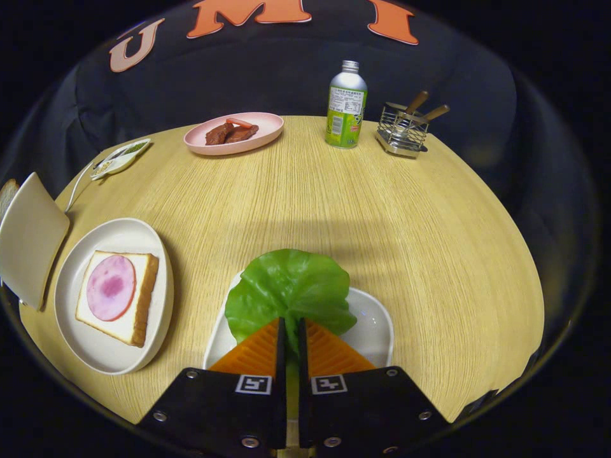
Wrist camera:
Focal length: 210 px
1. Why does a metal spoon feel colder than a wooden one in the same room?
Metal conducts heat away from your hand faster than wood does.
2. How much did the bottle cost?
I can't tell from the photo.
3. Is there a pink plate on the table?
Yes, a pink plate is on the table.
4. Tell me the distance from the camera to the bread slice at 135,319. (in cm)
Estimated at 11.8 cm.
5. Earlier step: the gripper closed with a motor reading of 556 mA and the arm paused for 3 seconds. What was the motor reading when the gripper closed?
556 mA.
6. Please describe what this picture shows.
A gripper holds a green leaf over a wooden table set with a slice of bread on a plate, a pink plate of food, a bottle and a small metal basket.
7. If you measured straight from the bread slice at 135,319 to the green-labelled metal bottle at 345,106 with a ruler, what would you get? (in cm)
I'd say 41.1 cm.
